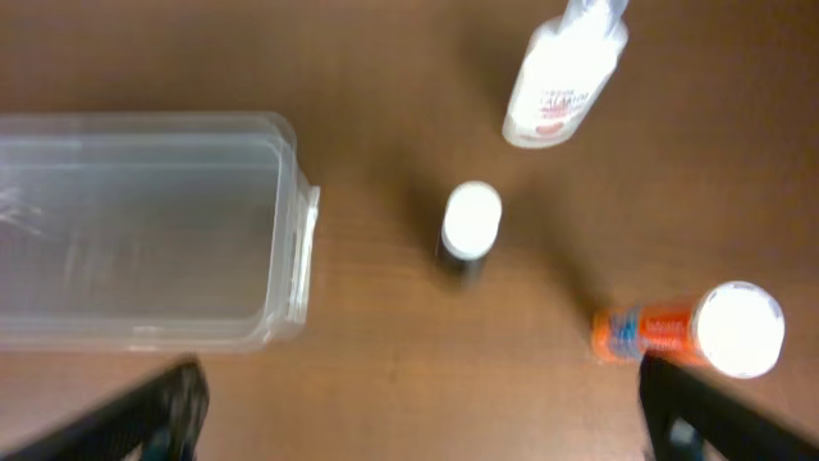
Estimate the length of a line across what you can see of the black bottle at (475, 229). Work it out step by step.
True size ≈ 3.1 cm
Opposite edges: (441, 221), (497, 235)
Apparent size = √((497 - 441)² + (235 - 221)²) = 58 px
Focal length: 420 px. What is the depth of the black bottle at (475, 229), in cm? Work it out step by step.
Distance from the camera = focal length · true size / apparent size = 420 · 3.1 / 58 = 22.4 cm
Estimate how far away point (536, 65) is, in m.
0.273
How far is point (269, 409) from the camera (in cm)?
30.7
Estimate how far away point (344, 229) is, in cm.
34.4
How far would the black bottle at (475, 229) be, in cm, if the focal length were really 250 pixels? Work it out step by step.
Distance from the camera = focal length · true size / apparent size = 250 · 3.1 / 58 = 13.4 cm
